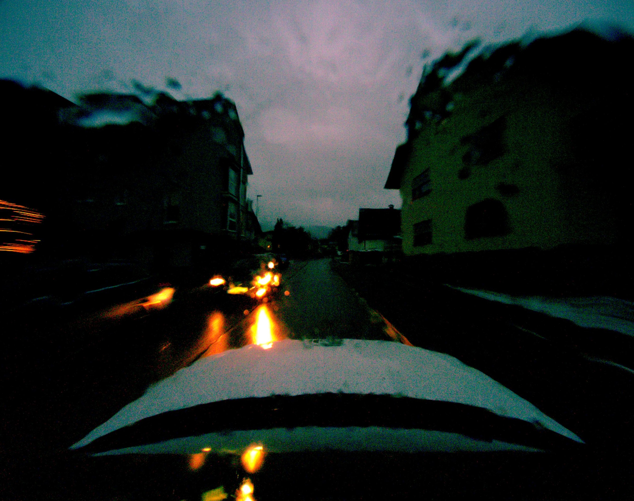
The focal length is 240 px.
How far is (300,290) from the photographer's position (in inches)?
361

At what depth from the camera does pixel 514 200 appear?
8.03 meters

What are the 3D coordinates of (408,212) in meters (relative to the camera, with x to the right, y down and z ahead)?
(5.70, -2.36, 15.57)

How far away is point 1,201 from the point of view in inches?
197

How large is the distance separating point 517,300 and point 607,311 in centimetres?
123

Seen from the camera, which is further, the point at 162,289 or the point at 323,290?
the point at 323,290

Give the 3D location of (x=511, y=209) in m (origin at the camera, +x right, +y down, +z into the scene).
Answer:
(6.54, -1.33, 8.15)

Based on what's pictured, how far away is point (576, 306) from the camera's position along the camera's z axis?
439cm

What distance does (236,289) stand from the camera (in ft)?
22.9

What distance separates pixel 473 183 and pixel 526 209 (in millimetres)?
2694

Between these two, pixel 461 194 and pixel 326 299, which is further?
pixel 461 194

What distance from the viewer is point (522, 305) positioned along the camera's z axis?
15.1 feet

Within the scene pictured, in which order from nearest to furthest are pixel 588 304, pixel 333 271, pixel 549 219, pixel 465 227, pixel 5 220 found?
pixel 588 304, pixel 5 220, pixel 549 219, pixel 465 227, pixel 333 271

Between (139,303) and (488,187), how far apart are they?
11.3 metres

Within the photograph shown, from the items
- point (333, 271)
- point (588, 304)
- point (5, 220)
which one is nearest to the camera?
point (588, 304)

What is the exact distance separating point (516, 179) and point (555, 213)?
1.77m

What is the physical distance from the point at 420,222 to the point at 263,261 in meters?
9.61

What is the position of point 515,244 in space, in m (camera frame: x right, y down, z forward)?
(6.54, -0.16, 7.99)

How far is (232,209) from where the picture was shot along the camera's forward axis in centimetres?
1967

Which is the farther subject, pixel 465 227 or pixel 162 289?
pixel 465 227

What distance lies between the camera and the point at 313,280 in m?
12.3

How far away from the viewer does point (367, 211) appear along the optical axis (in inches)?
1651

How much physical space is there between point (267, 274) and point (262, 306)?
3.88 ft
